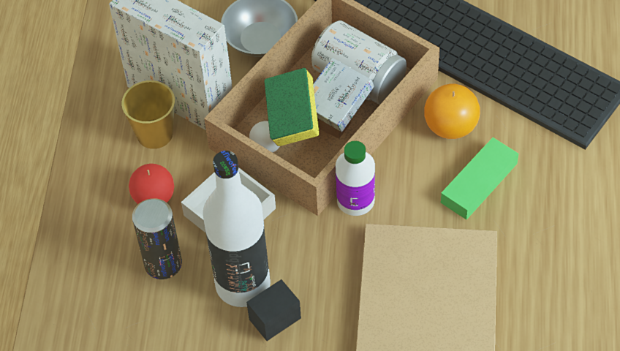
### Need depth of the block at 479,178 from the camera. Round it.
roughly 2.1 meters

### Between the box at 340,93 and the spot at pixel 554,139, what's the distance? Round it.
roughly 0.3 meters

### how far away is the jar at 360,58 from the camera in this shot
Round it.
roughly 2.2 meters

### From the bottle at 355,179, how far is the block at 479,178? Round it.
roughly 0.2 meters

### i need the depth for the spot at pixel 306,261
Round it.
roughly 2.1 meters

